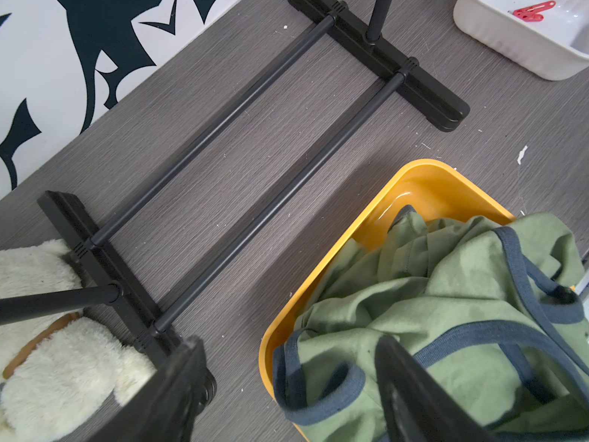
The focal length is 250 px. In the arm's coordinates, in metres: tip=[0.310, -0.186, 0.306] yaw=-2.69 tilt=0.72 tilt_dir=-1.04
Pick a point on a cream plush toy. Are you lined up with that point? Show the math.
Cream plush toy: at (57, 375)
Where the gripper would land if lowered vertically: (297, 300)
Gap right in the image ≈ -0.279 m
Gap up in the image ≈ -0.078 m
Image right, in the arm's axes = (cos(yaw), sin(yaw)) = (cos(-2.69), sin(-2.69)) = (-0.900, -0.436)
Image up, in the arm's axes = (-sin(yaw), cos(yaw)) = (0.436, -0.900)
Move = gap right × image right + gap up × image up = -0.279 × (-0.900, -0.436) + (-0.078) × (0.436, -0.900) = (0.217, 0.192) m
Target = tip + move = (0.310, -0.186) + (0.217, 0.192) = (0.527, 0.006) m
Distance to move = √(0.217² + 0.192²) = 0.290 m
Lined up (within 0.02 m)? 0.290 ≥ 0.02, so no
